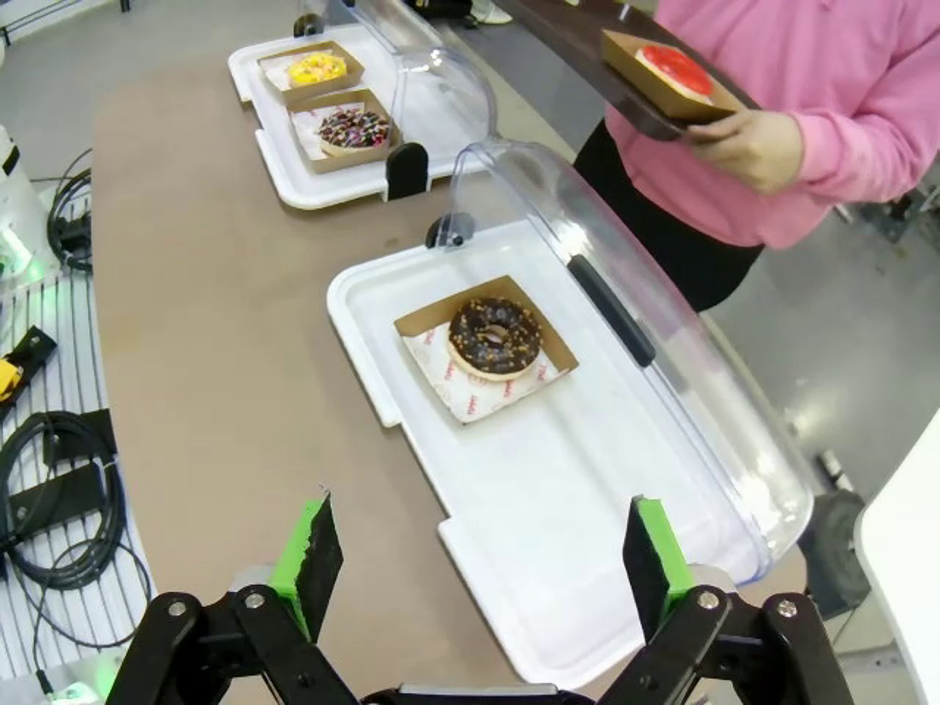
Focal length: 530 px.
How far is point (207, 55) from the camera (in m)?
0.775
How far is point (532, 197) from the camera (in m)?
0.408
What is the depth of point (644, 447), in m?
0.522
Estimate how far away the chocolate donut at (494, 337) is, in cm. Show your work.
Actual size ≈ 9.1 cm
Edges: (448, 339), (539, 339)
Size in pixels = 539 − 448 = 91 px
Distance = focal length × actual size / size in pixels = 530 × 9.1 / 91 = 53.0 cm
